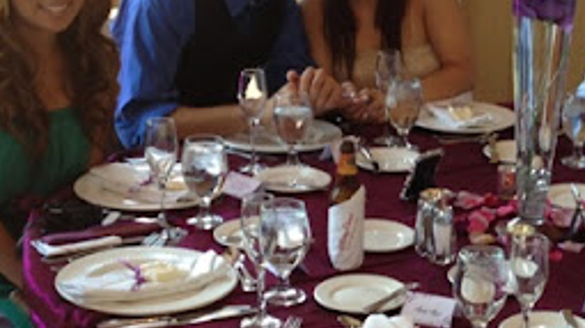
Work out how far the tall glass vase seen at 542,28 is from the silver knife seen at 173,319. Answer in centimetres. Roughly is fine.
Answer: Just about 84 centimetres.
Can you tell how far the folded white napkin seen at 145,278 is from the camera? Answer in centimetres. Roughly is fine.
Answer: Roughly 225 centimetres from the viewpoint.
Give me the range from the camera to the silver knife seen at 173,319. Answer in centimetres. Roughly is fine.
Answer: Approximately 215 centimetres.
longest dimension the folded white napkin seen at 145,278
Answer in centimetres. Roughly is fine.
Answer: close to 25 centimetres
